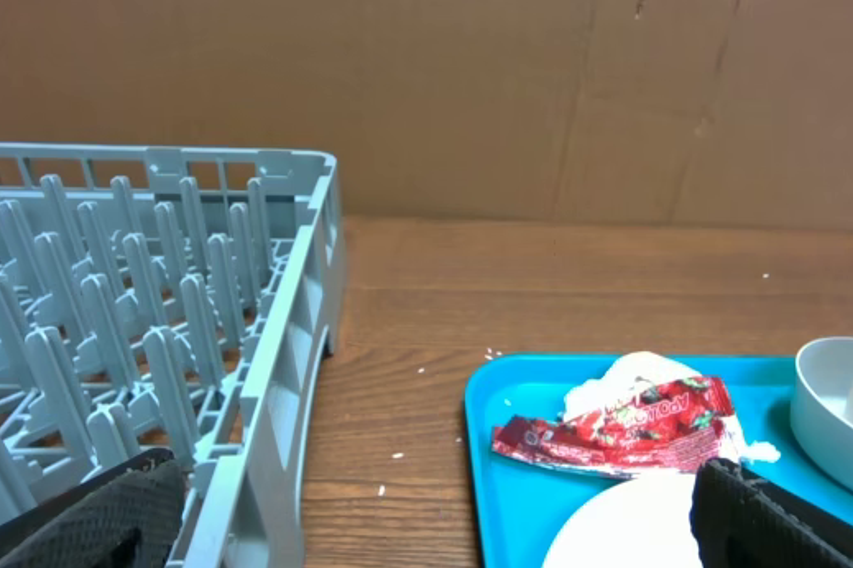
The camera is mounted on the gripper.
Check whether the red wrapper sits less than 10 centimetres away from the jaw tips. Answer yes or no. no
